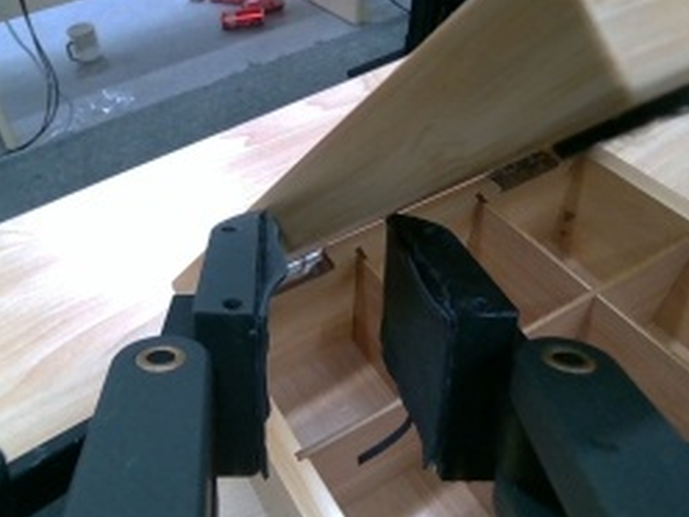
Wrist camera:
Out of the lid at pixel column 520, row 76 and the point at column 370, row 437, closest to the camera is the lid at pixel column 520, row 76.
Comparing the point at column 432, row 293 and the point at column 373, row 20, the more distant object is the point at column 373, row 20.
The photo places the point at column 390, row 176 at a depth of 8.1 centimeters.
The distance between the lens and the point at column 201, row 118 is 161.2 centimeters.
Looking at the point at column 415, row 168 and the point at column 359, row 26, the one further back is the point at column 359, row 26.
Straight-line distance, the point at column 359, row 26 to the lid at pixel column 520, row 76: 206.7 centimeters.
